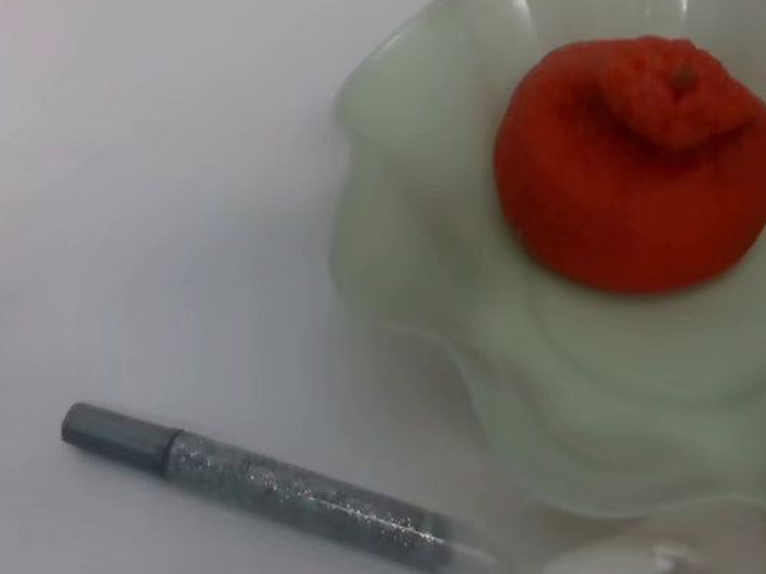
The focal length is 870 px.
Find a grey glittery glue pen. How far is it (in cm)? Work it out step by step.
Pixel: (382, 525)
Endpoints: (64, 417), (510, 569)
Size in the image = √((510 - 64)² + (569 - 417)²) = 471 px
True size ≈ 12.9 cm
Distance = focal length × true size / size in the image = 870 × 12.9 / 471 = 23.8 cm
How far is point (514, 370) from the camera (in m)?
0.261
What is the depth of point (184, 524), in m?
0.239
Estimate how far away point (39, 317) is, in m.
0.278
